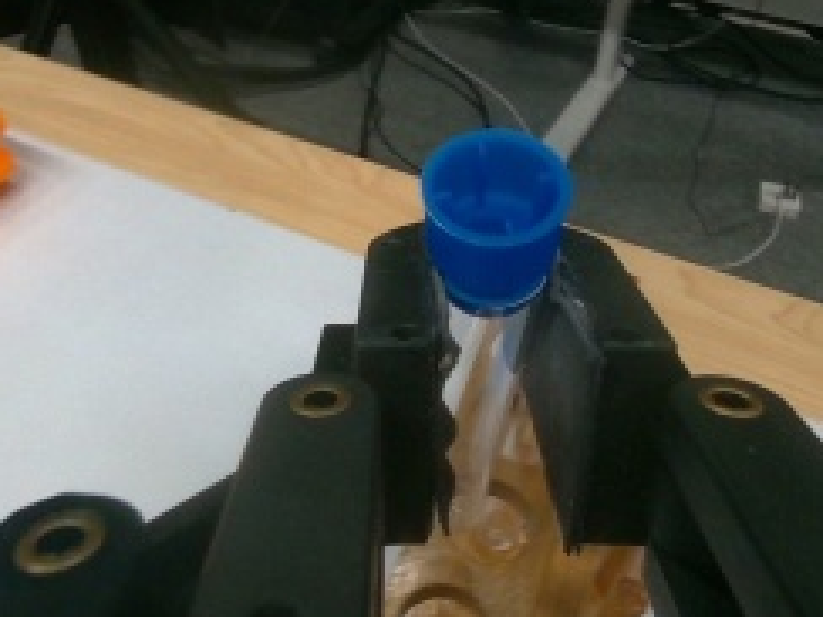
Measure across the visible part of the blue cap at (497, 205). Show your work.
Actual size ≈ 1.9 cm
Opposite edges: (497, 129), (497, 311)
Apparent size = 311 - 129 = 182 px
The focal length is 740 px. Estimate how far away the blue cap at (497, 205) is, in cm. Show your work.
Depth = focal length · actual size / apparent size = 740 · 1.9 / 182 = 7.7 cm
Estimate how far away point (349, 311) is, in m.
0.352
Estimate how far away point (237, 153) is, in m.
0.477
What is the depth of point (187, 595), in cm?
5.9
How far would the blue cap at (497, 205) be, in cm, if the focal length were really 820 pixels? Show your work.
Depth = focal length · actual size / apparent size = 820 · 1.9 / 182 = 8.6 cm
